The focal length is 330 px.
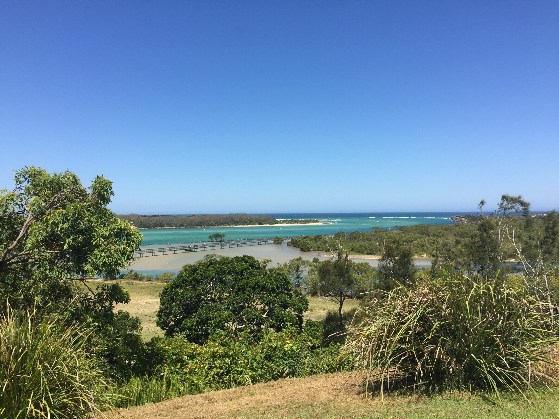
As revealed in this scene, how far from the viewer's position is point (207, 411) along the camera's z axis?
15.6ft

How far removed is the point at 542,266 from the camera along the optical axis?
427 inches

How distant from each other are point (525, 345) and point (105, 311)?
24.2ft

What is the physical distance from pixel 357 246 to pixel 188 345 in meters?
43.0

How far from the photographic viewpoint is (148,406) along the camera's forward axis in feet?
17.7

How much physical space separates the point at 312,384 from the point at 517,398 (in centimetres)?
297

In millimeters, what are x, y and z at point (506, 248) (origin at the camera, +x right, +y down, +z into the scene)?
(9408, 1637, 13641)

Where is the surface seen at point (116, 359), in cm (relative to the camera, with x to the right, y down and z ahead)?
(-392, 360, 790)

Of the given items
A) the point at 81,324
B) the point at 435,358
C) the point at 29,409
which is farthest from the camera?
the point at 81,324

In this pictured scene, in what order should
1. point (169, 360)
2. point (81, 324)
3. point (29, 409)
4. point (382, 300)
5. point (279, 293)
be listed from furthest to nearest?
point (279, 293), point (169, 360), point (81, 324), point (382, 300), point (29, 409)

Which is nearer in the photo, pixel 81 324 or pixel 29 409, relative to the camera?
pixel 29 409

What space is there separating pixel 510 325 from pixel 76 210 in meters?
6.96

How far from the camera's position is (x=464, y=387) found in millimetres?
3959

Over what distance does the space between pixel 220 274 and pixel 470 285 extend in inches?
330

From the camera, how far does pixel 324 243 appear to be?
2095 inches

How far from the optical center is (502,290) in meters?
4.25

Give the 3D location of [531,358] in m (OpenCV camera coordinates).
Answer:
(3.03, 1.80, 3.95)

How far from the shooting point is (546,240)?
11891mm

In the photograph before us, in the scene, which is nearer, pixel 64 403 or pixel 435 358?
pixel 64 403

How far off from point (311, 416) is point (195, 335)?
6.90m

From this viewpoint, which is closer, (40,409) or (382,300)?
(40,409)

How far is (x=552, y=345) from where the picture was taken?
14.0 feet

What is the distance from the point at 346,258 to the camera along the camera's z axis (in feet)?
44.1
